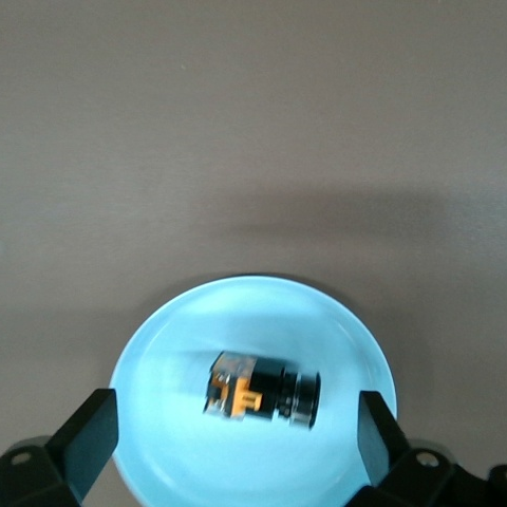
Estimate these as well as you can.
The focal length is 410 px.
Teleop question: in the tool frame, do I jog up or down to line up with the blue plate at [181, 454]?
down
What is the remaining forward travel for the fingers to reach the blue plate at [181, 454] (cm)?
10.7 cm
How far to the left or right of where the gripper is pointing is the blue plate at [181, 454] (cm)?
left by 4.6 cm
